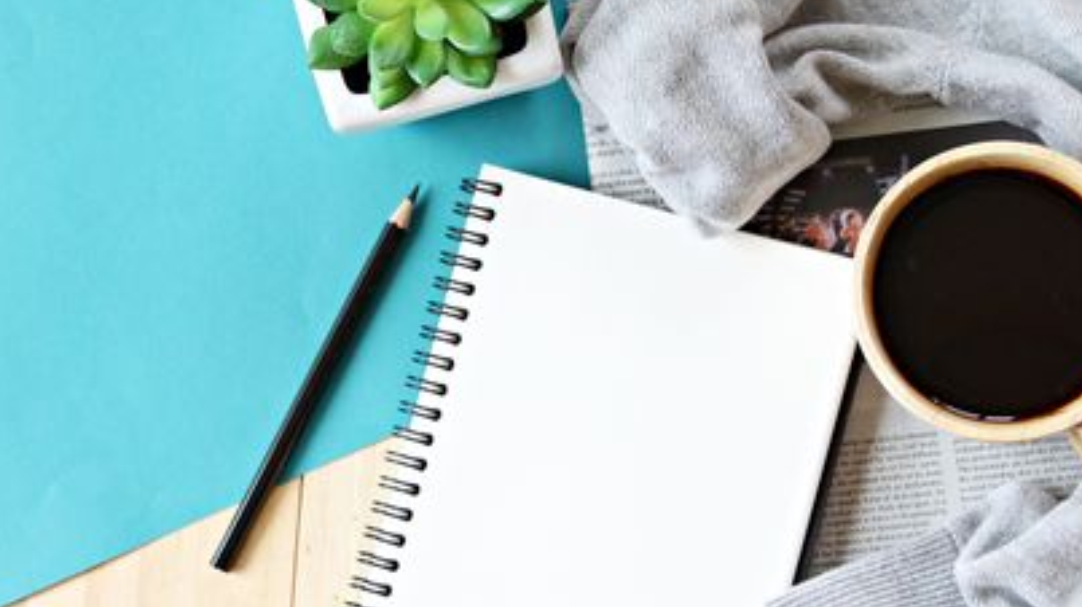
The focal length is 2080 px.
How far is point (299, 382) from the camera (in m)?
0.775
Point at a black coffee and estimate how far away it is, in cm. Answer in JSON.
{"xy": [1000, 294], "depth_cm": 72.1}
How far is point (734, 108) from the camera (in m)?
0.722
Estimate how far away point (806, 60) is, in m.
0.739
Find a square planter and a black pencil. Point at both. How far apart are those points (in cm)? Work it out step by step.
Square planter: pixel (444, 95), depth ≈ 72.1 cm
Black pencil: pixel (315, 385), depth ≈ 76.8 cm
Gap across the image ≈ 11.5 cm
Depth gap = 76.8 − 72.1 = 4.7 cm
Total distance = √(gap across the image² + depth gap²) = √(11.5² + 4.7²) = 12.4 cm
